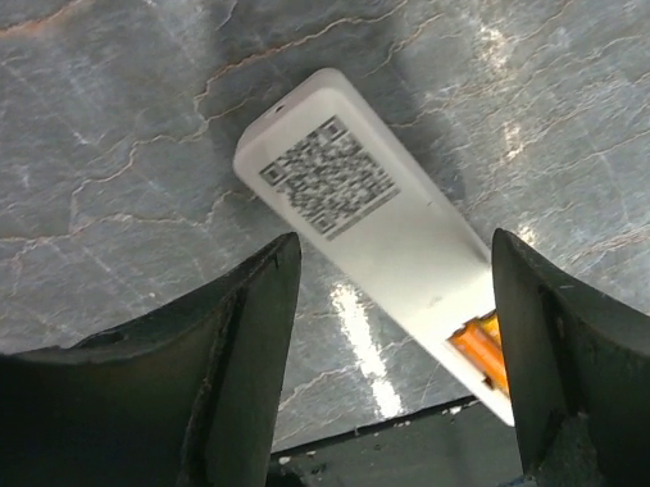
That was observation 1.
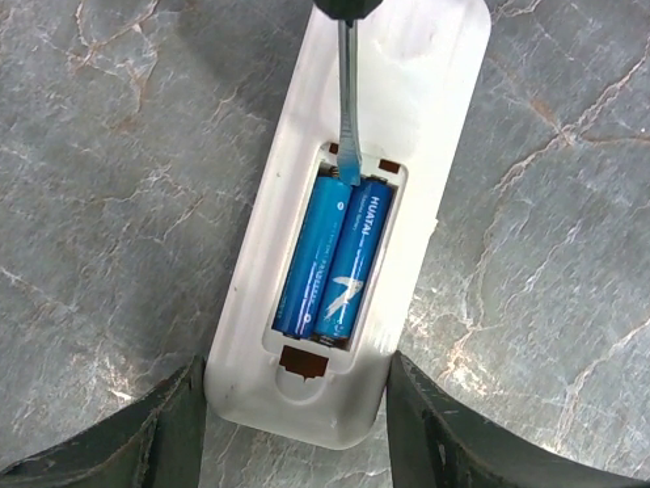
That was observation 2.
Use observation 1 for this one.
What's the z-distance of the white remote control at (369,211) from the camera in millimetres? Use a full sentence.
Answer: The white remote control at (369,211) lies at roughly 137 mm from the camera.
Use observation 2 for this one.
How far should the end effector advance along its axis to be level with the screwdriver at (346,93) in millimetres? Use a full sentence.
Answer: The along-axis distance from the fingertips to the screwdriver at (346,93) works out to 35 mm.
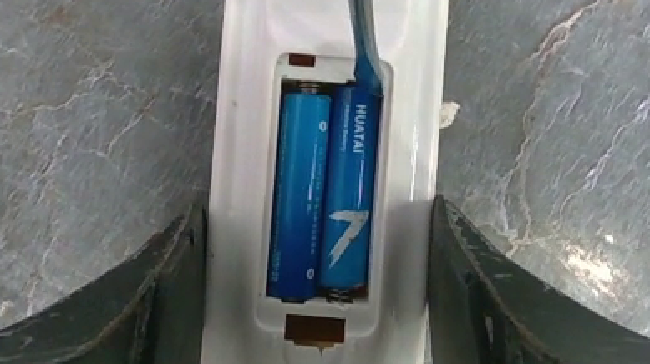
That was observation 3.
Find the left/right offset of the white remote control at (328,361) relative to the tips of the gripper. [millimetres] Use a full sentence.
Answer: I need to move sideways to line up with the white remote control at (328,361), and the move is 2 mm right.
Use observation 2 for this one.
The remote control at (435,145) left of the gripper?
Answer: no
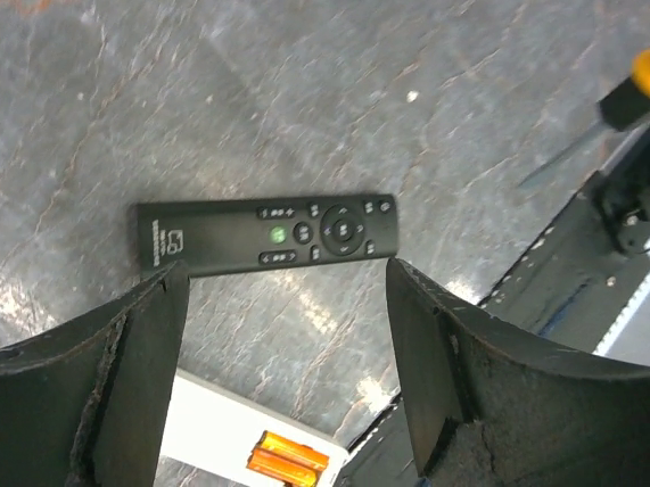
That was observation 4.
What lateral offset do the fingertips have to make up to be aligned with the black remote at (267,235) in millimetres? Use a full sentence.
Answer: The horizontal offset in the image from the tool tip to the black remote at (267,235) is 10 mm left.
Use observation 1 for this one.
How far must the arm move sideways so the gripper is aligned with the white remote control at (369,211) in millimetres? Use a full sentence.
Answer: The lateral shift required before the jaws line up with the white remote control at (369,211) is 6 mm left.
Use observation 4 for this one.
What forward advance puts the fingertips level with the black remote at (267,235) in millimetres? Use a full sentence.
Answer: Along the tool axis, the black remote at (267,235) sits beyond the tool tip by 64 mm.
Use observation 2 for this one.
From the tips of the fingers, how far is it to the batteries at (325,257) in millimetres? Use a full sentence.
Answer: The gap between the jaw tips and the batteries at (325,257) is about 35 mm.
